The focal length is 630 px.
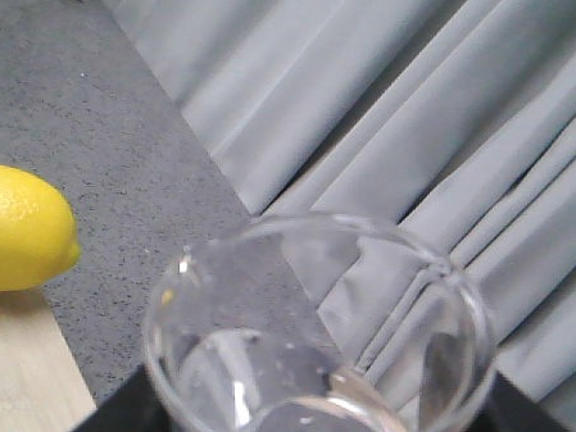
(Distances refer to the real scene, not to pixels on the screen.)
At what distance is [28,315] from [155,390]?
301 millimetres

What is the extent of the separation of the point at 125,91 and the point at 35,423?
1.526 ft

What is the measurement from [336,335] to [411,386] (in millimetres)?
16

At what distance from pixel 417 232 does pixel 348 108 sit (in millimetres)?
161

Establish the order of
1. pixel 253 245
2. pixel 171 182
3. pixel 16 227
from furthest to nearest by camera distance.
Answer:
pixel 171 182, pixel 16 227, pixel 253 245

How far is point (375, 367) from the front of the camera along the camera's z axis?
0.376ft

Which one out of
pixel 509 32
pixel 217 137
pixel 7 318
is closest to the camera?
pixel 7 318

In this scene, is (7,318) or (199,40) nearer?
(7,318)

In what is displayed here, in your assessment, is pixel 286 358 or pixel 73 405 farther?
pixel 73 405

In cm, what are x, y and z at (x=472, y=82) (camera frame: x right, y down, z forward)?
(17.2, -12.4, 57.8)

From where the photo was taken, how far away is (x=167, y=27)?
802mm

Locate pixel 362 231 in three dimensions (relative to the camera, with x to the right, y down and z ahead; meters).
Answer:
(0.012, 0.003, 0.105)

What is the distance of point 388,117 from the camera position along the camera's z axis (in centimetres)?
61.8

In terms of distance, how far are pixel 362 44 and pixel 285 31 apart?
0.428 feet

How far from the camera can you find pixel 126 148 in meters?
0.624

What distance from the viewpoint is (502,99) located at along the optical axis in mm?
592

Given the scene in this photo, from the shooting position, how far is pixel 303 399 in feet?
0.398

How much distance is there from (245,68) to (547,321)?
443 mm

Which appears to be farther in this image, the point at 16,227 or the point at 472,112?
the point at 472,112

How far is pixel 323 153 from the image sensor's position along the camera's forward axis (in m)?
0.697

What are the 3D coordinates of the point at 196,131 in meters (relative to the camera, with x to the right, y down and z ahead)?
(-0.110, -0.103, 0.770)

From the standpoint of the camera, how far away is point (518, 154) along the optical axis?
1.767 ft

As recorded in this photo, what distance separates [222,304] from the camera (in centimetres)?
10.8
